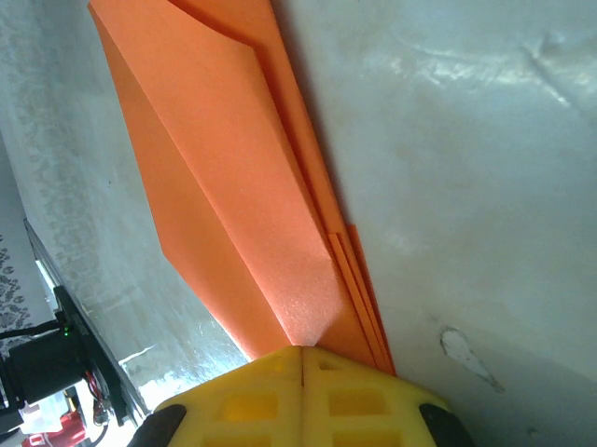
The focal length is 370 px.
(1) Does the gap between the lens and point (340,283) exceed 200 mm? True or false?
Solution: false
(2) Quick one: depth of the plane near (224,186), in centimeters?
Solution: approx. 9.4 cm
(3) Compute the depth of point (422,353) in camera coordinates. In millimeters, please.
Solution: approx. 67 mm
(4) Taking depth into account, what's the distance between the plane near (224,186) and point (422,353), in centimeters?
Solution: approx. 6.0 cm
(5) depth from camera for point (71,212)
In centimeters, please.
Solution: approx. 27.9 cm
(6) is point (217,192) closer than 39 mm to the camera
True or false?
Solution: false
